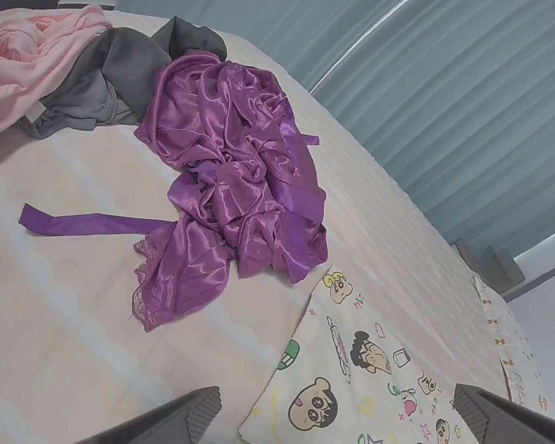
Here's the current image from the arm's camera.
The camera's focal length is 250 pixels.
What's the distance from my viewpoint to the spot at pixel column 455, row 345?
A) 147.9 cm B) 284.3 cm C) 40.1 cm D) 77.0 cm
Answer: C) 40.1 cm
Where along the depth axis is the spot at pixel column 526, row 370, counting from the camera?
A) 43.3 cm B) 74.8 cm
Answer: A) 43.3 cm
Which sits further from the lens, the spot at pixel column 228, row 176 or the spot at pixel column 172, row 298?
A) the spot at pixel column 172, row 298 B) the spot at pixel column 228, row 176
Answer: B) the spot at pixel column 228, row 176
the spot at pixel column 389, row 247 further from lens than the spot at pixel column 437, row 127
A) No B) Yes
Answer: A) No
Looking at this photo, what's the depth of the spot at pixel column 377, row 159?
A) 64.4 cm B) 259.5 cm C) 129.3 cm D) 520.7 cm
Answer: C) 129.3 cm
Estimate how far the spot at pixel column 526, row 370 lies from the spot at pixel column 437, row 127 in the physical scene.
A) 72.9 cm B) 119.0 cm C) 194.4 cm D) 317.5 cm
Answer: B) 119.0 cm
